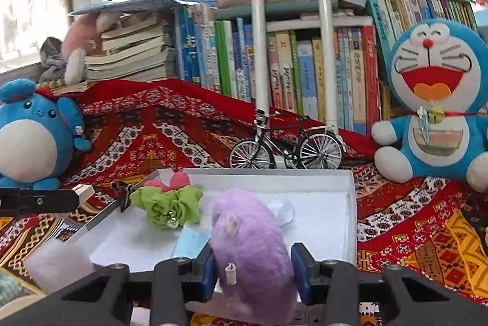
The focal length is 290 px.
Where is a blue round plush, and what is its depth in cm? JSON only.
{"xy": [29, 134], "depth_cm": 43.0}
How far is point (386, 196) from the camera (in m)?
0.364
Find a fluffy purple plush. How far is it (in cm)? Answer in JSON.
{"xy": [253, 256], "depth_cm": 11.5}
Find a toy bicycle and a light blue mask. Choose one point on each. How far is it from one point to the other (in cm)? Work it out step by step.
Toy bicycle: pixel (286, 148), depth ~ 45.8 cm
Light blue mask: pixel (190, 243), depth ~ 28.7 cm
Difference across the image ~ 15.9 cm
Depth difference = 45.8 - 28.7 = 17.1 cm
Straight-line distance = sqrt(difference across the image**2 + depth difference**2) = sqrt(15.9**2 + 17.1**2) = 23.3 cm
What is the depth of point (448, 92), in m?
0.315
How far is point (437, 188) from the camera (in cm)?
36.3
